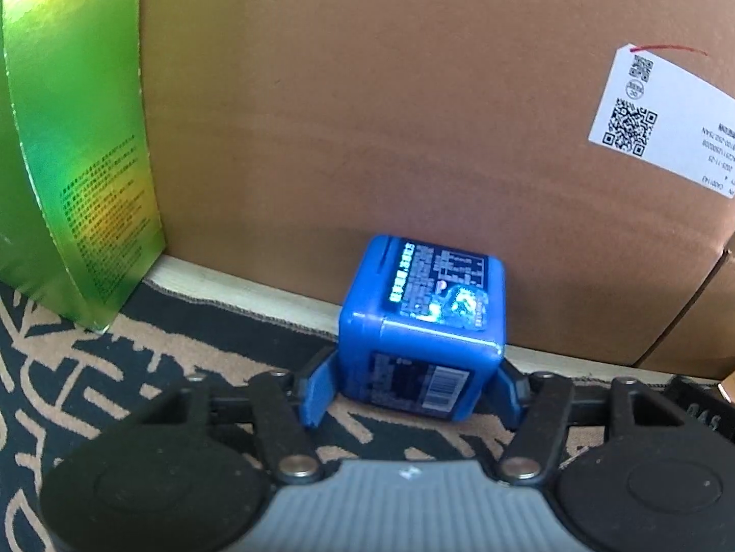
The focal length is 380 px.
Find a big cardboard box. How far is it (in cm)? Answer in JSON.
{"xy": [408, 113], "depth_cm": 12.5}
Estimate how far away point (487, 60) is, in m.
0.109
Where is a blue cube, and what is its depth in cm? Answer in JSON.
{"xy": [422, 325], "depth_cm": 11.8}
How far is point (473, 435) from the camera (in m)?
0.146
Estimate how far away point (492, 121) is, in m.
0.123
